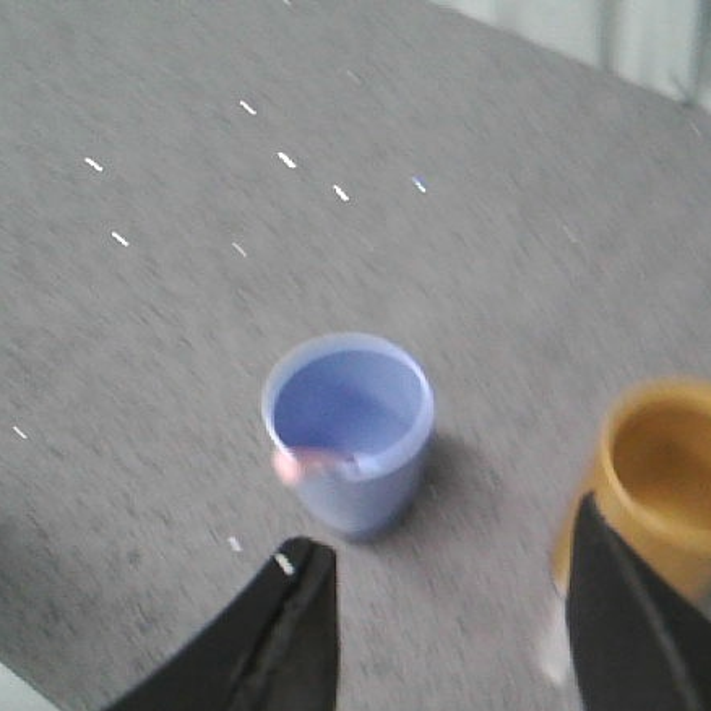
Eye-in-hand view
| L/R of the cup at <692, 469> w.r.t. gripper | Right |
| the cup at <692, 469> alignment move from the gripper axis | 12.4 cm to the right, then 11.5 cm down |
